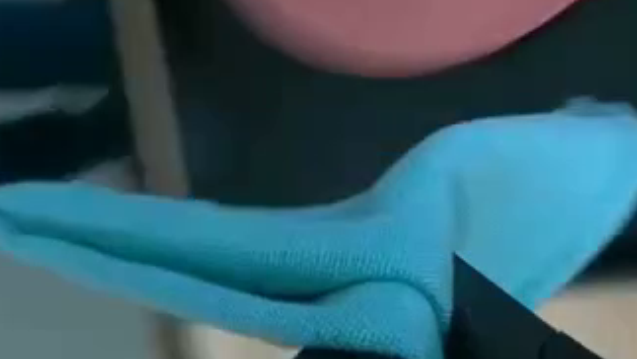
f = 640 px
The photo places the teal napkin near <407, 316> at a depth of 0.079 metres.
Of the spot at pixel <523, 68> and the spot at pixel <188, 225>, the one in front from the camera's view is the spot at pixel <188, 225>.
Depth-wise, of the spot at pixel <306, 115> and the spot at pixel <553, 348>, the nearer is the spot at pixel <553, 348>.
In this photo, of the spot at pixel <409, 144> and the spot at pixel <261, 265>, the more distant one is the spot at pixel <409, 144>.
